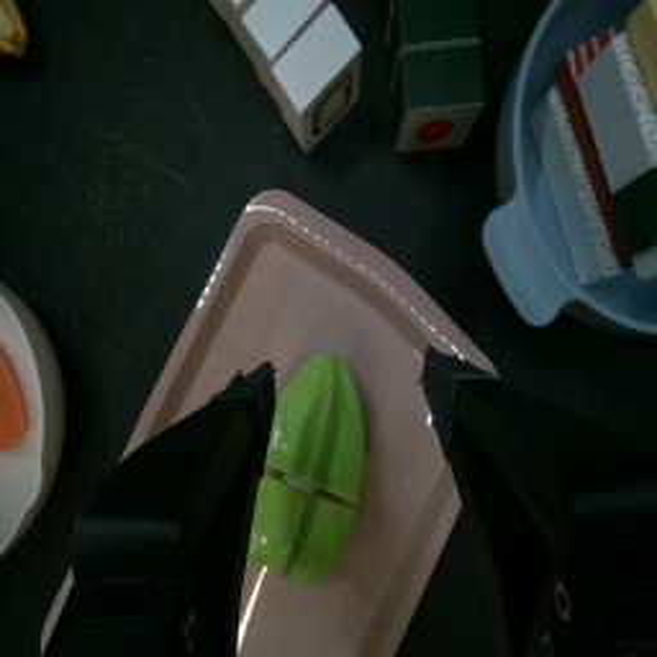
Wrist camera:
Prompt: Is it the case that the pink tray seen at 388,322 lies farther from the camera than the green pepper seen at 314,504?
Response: yes

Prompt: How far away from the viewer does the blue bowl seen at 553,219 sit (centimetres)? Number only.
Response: 19.8

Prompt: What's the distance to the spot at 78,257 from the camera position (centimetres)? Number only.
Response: 21.3

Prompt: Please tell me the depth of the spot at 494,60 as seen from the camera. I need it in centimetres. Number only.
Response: 21.0

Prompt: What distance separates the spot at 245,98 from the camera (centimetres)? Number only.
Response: 21.4

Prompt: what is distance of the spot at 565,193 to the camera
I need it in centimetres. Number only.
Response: 18.8

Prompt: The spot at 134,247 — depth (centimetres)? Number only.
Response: 21.2

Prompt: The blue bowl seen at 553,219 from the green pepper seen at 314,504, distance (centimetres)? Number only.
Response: 15.4

